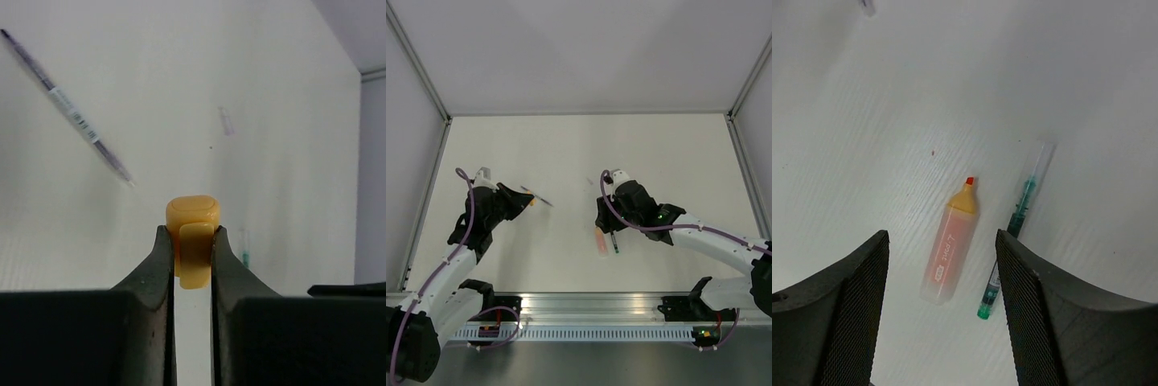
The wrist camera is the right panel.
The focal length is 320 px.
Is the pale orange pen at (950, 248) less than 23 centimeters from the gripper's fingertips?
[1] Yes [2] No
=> [1] Yes
